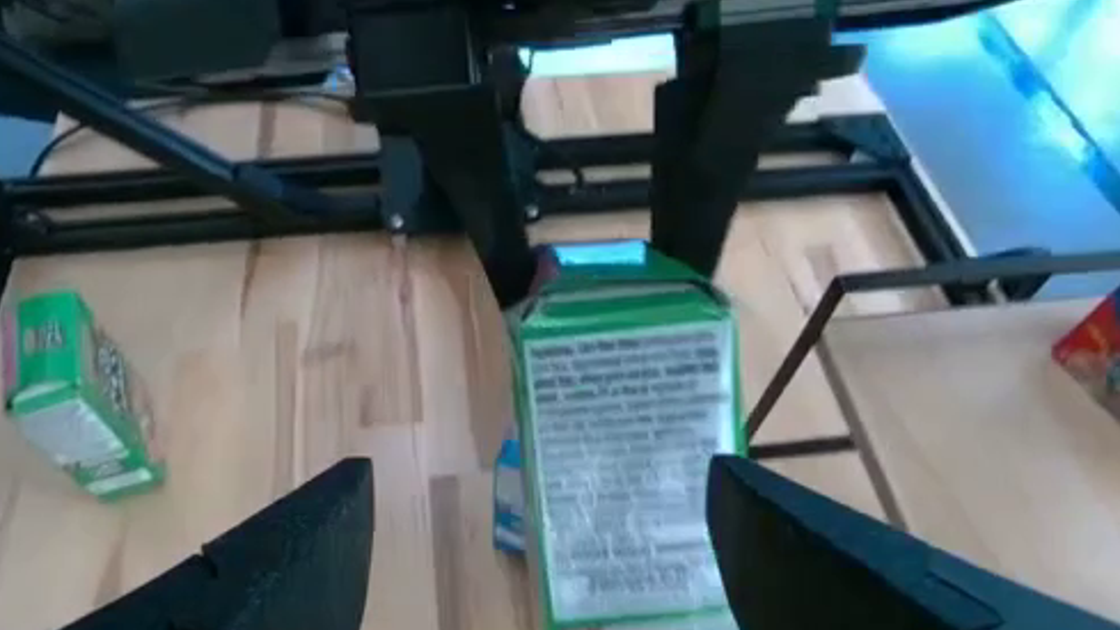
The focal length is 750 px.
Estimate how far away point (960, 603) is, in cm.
6.3
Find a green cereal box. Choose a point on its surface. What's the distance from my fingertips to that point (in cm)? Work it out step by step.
Where the fingertips would meet: at (552, 485), depth ≈ 10.9 cm
Green cereal box: at (76, 390), depth ≈ 38.2 cm
Ahead = object depth - fingertip depth = 38.2 - 10.9 = 27.3 cm
Right of the fingertips ≈ -22.0 cm
Down from the fingertips ≈ -0.2 cm
Straight-line distance = sqrt(ahead^2 + right^2 + down^2) = sqrt(27.3^2 + (-22.0)^2 + (-0.2)^2) = 35.1 cm
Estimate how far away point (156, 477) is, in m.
0.473
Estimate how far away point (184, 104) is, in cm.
69.4
